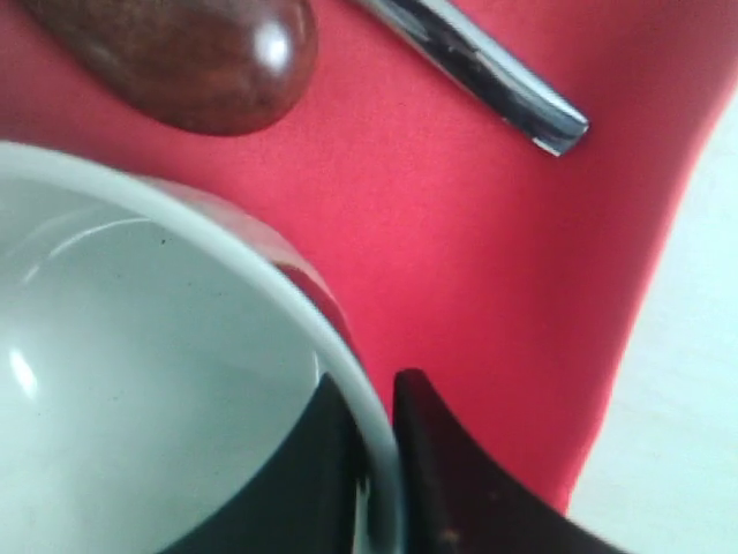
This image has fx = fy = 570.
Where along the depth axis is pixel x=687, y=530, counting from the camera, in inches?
7.2 in.
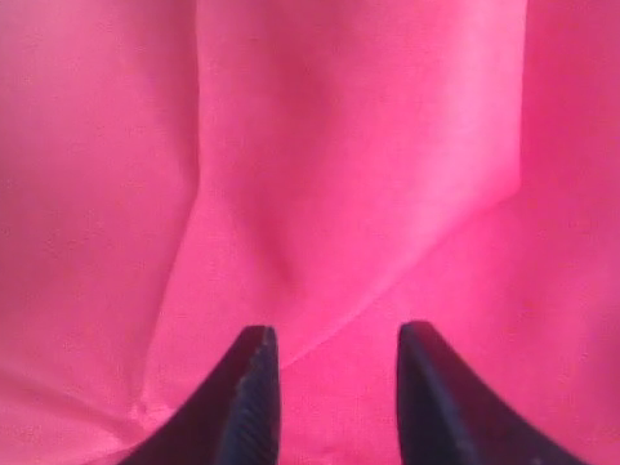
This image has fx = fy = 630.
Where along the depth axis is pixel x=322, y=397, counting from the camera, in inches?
8.8 in.
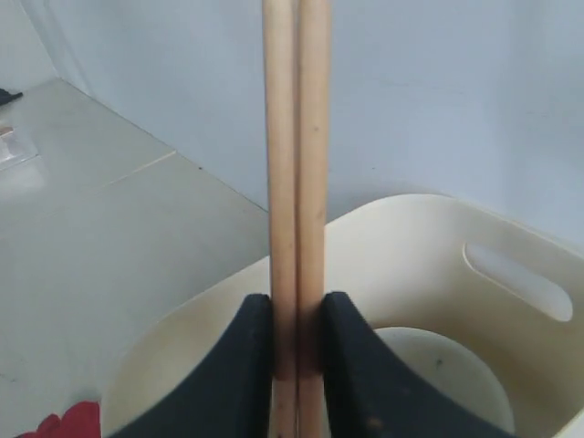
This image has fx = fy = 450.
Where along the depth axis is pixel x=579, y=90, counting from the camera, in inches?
8.5 in.
